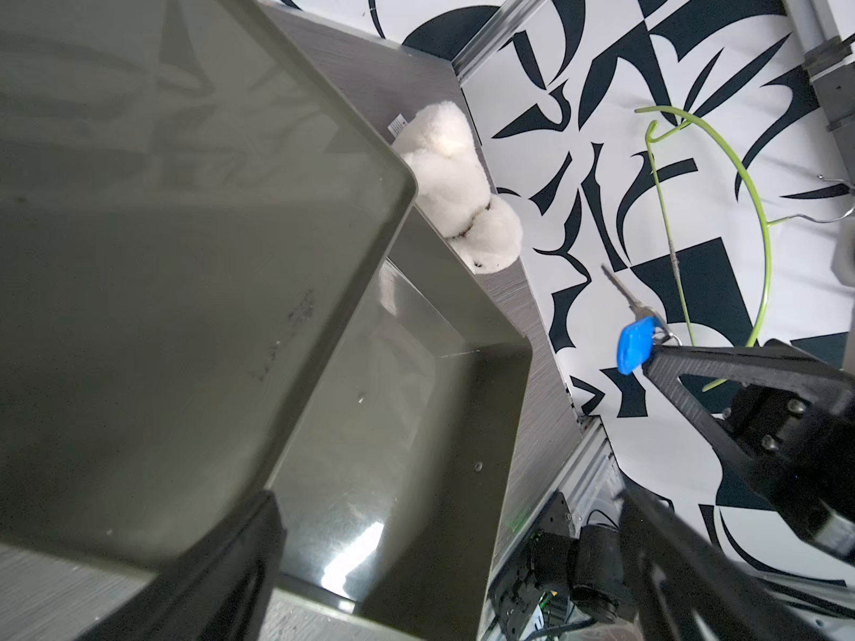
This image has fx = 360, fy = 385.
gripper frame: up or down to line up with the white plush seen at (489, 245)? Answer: Down.
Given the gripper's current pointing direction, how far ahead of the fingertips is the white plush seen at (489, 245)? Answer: 39.4 cm.
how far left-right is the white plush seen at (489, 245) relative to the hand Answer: Right 6.0 cm.
